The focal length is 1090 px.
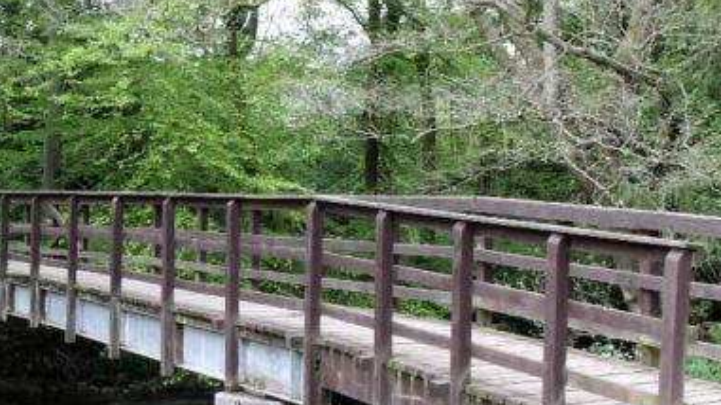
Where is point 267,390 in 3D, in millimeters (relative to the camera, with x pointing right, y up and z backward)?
(-754, -1519, -8944)

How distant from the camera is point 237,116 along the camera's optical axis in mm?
18003

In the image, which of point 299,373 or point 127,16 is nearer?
point 299,373

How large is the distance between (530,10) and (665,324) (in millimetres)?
9284

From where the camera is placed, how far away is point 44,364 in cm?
1908

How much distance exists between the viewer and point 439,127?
1476 cm

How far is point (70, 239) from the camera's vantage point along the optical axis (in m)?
12.2

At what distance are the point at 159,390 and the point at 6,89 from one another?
5547mm

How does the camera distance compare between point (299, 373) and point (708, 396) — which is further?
point (299, 373)

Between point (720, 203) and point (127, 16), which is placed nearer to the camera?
point (720, 203)

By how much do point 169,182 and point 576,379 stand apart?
12203 mm

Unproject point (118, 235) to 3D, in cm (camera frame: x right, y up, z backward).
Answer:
(-248, -34, -1116)

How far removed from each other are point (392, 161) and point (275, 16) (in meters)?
3.92

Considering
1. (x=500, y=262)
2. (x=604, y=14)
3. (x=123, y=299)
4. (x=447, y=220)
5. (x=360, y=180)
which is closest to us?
(x=447, y=220)

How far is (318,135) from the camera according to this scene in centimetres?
1761

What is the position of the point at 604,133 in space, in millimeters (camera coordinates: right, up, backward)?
(2992, 854, -13492)

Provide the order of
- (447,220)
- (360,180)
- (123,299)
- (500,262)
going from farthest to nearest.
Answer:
(360,180)
(123,299)
(500,262)
(447,220)

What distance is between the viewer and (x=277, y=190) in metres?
18.0

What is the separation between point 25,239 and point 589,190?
10469 mm

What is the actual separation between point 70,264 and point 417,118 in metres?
6.15

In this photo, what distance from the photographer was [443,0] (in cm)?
1601

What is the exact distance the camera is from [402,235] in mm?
19960

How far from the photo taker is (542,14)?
586 inches
